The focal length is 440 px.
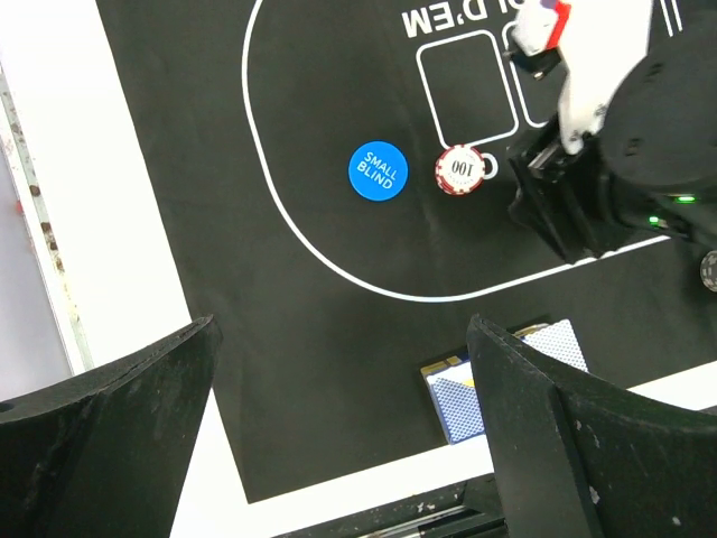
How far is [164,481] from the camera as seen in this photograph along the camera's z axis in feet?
0.367

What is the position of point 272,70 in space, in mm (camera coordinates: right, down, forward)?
(-75, -173, 369)

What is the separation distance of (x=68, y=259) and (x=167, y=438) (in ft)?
1.057

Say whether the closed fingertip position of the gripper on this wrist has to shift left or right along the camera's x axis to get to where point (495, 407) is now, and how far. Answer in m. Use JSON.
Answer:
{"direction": "right", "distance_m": 0.043}

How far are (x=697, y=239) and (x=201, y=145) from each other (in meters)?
0.349

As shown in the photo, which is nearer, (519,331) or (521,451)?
(521,451)

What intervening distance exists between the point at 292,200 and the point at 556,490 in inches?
12.74

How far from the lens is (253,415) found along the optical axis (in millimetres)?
376

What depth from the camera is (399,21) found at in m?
0.374

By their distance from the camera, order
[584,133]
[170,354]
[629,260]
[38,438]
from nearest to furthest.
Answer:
1. [38,438]
2. [170,354]
3. [584,133]
4. [629,260]

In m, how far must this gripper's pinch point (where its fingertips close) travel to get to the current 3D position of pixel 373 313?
0.231

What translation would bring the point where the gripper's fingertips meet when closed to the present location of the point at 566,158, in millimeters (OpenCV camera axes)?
(118, -82, 89)

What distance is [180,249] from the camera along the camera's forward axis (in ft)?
1.210

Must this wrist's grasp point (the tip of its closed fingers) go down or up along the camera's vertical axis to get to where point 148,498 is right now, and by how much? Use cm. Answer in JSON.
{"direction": "down", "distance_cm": 3.5}

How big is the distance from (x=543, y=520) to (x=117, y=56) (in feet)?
1.418

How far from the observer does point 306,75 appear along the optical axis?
37.0cm

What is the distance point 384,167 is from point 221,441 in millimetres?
272

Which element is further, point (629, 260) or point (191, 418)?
point (629, 260)

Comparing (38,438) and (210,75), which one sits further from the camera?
(210,75)

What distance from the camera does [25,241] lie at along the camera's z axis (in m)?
0.366

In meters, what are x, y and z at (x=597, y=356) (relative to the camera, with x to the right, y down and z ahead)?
(0.212, 0.074, 0.391)

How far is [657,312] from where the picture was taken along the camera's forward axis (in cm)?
39.3

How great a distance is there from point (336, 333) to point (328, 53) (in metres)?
0.239

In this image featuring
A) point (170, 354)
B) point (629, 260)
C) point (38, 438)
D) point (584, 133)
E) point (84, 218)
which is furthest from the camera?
point (629, 260)

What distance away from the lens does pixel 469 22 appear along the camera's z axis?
1.236 ft

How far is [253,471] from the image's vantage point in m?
0.377

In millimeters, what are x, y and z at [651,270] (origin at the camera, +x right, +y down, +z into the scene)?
(262, -3, 392)
